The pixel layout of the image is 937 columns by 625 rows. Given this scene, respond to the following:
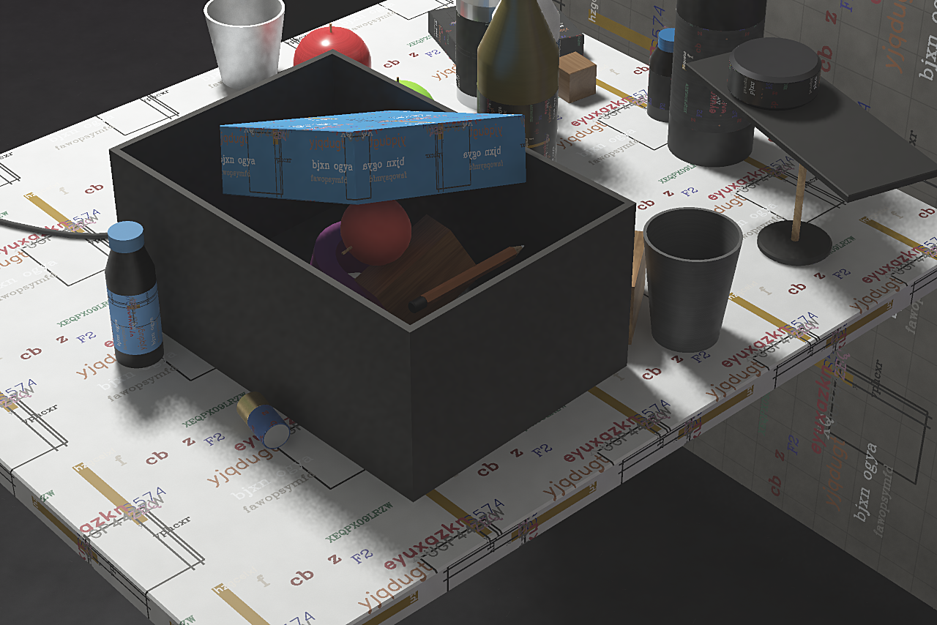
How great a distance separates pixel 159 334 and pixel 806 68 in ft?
2.08

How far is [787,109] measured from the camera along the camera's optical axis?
1.85 m

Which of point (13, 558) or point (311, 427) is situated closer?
point (311, 427)

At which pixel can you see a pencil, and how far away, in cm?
[463,279], 168.8 cm

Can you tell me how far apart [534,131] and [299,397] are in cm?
36.3

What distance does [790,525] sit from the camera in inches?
99.31

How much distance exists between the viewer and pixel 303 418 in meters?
1.70

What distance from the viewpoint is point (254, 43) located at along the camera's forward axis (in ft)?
7.01

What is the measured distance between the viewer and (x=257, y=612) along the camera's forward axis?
4.998 feet

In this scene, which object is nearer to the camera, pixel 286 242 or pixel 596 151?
pixel 286 242

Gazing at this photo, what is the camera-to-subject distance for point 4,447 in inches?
66.27

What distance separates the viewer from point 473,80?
2.12 m

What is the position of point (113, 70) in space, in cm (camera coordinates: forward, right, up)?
(347.8, -61.3, 41.8)

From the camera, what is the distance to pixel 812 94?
1851 millimetres

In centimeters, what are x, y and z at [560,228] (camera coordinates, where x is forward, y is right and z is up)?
(175.3, 8.0, 7.3)

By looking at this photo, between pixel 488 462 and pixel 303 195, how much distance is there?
26.9 cm

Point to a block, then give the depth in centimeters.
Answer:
[417,271], 167.9 centimeters

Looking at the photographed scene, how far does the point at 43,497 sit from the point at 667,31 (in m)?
0.84

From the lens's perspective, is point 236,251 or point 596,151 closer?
point 236,251
